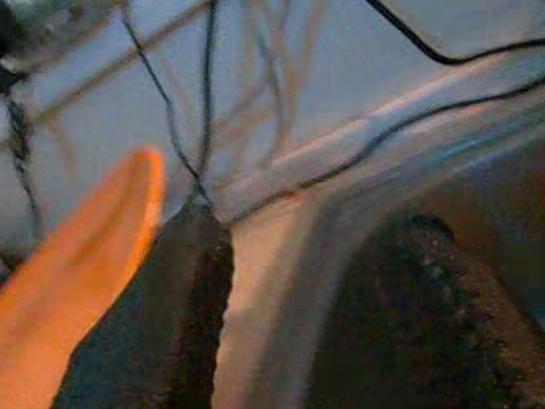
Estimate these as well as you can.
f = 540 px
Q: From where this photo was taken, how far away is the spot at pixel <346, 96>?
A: approximately 48.9 cm
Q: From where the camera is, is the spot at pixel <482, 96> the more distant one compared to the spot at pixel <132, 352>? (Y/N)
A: Y
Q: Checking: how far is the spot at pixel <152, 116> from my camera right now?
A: approximately 53.6 cm
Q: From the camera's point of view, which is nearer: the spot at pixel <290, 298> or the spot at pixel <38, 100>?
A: the spot at pixel <290, 298>
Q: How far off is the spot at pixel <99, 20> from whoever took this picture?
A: approximately 49.3 cm
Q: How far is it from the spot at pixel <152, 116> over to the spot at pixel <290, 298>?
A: approximately 26.7 cm
